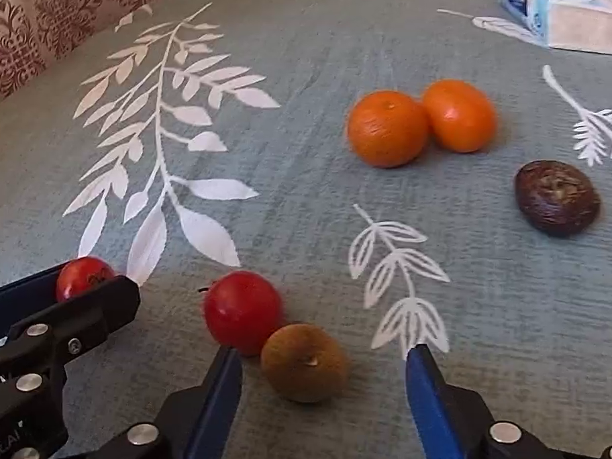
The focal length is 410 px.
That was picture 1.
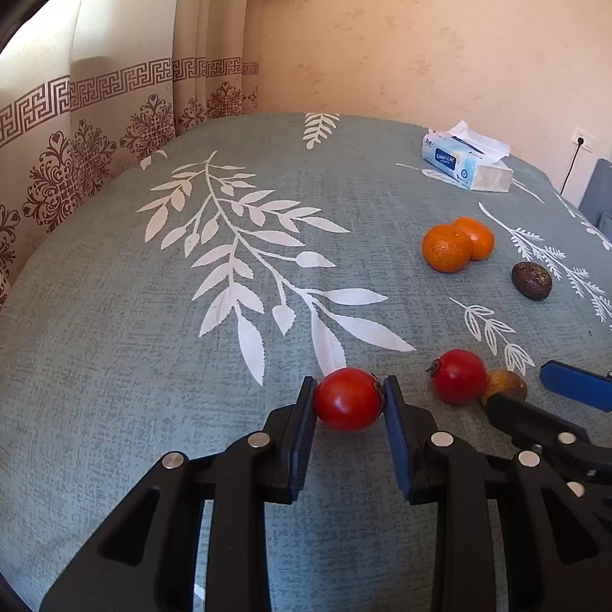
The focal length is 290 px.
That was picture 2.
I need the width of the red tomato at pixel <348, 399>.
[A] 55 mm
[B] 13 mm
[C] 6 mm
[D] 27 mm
[D]
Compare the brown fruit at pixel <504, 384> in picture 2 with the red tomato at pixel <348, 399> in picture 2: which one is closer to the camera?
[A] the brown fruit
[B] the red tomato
[B]
